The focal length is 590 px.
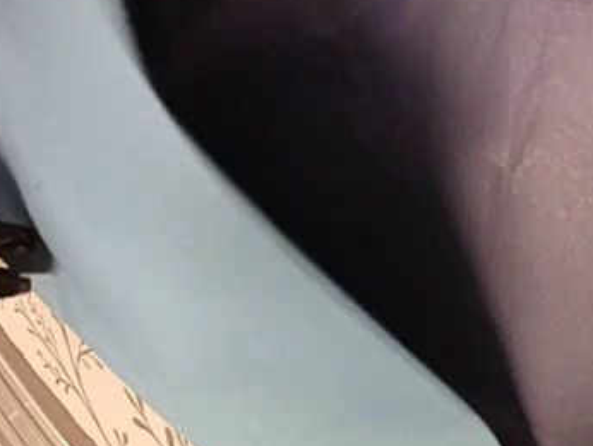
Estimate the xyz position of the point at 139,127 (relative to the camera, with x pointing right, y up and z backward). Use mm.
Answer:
(-23, 14, -83)

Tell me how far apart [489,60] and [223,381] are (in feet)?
0.215

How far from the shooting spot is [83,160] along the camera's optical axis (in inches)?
3.78

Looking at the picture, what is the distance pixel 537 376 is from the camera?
6.4 cm

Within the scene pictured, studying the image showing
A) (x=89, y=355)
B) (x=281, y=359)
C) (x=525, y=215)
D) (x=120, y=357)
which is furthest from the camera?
(x=89, y=355)

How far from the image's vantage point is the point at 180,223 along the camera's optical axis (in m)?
0.085

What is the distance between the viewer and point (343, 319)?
0.073 meters

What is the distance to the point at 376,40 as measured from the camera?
69mm

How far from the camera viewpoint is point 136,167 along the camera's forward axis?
0.285 feet

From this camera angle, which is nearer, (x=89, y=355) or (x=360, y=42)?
(x=360, y=42)

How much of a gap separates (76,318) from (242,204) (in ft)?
0.239

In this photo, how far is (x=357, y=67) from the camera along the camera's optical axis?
0.072 metres

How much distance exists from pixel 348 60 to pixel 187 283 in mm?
42

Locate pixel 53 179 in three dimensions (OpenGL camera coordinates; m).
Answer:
(-0.047, 0.009, -0.107)

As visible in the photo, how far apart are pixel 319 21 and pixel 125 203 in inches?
1.68

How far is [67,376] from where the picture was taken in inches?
6.33

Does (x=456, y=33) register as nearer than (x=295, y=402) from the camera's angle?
Yes

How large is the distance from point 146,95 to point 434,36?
0.040 meters

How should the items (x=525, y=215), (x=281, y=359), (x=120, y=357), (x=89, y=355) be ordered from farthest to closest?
(x=89, y=355) → (x=120, y=357) → (x=281, y=359) → (x=525, y=215)

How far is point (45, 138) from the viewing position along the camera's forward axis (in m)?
0.102

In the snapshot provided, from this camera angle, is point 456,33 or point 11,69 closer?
point 456,33

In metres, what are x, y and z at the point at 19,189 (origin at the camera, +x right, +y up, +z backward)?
(-0.062, 0.008, -0.120)
